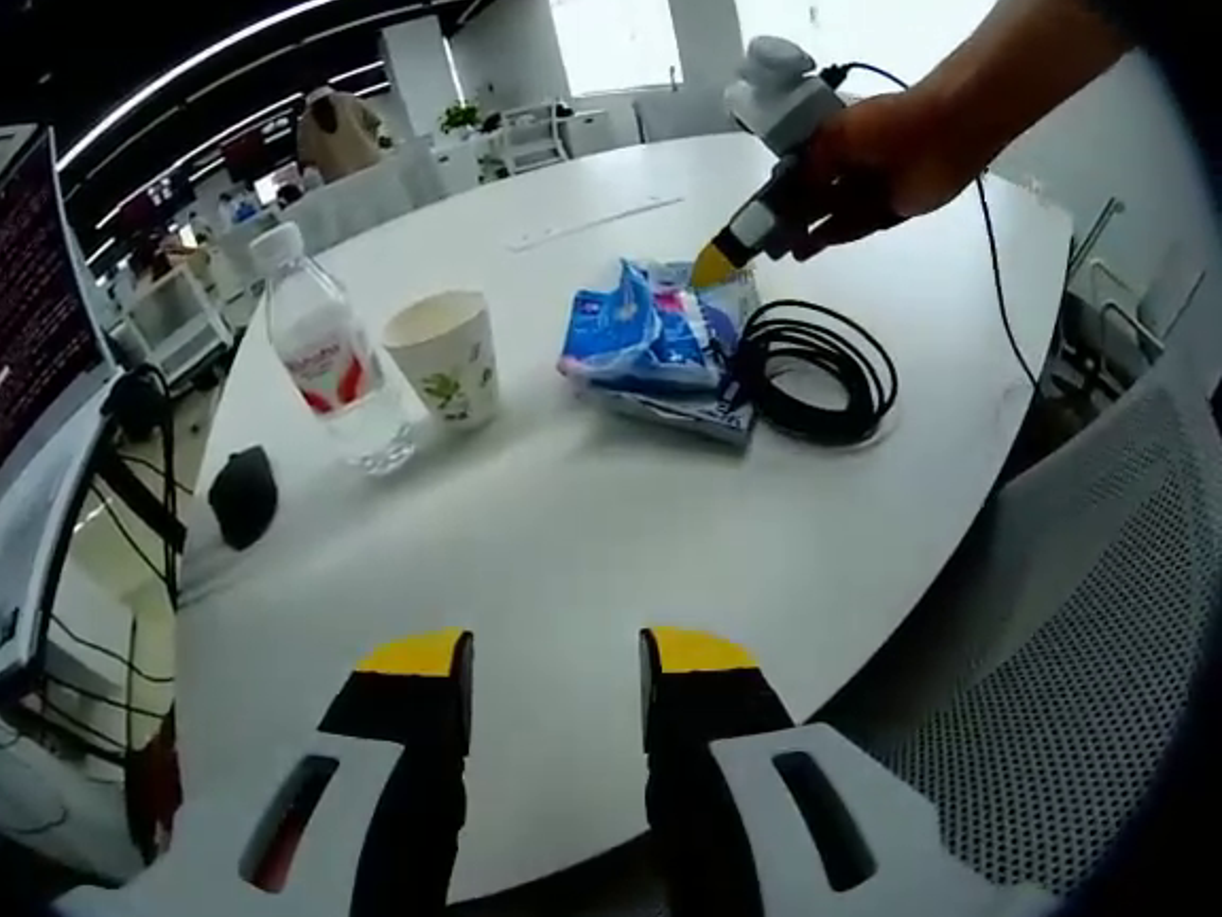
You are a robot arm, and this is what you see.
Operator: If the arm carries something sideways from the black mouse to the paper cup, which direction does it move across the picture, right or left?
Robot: right
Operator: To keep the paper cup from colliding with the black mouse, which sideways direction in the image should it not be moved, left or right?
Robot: left
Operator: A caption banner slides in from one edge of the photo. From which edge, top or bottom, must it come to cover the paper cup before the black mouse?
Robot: top
